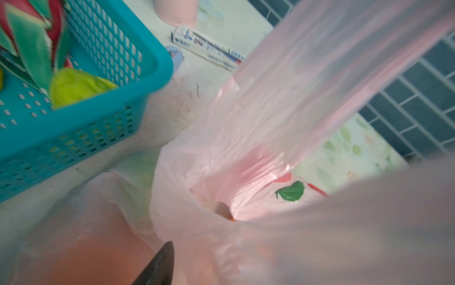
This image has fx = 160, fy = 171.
(1) The gripper tips — how far from the dragon fruit at (34, 25)?
Solution: About 275 millimeters.
